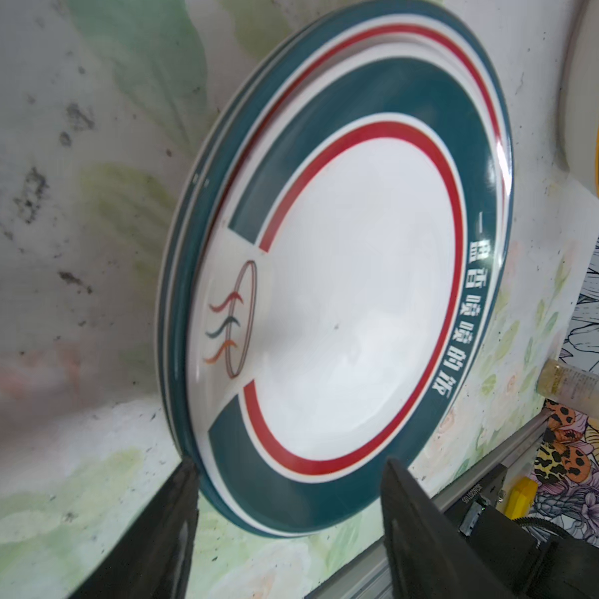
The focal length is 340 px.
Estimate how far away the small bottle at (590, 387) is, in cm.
41.0
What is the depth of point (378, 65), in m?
0.10
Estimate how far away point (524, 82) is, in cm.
22.7
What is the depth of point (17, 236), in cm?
8.4
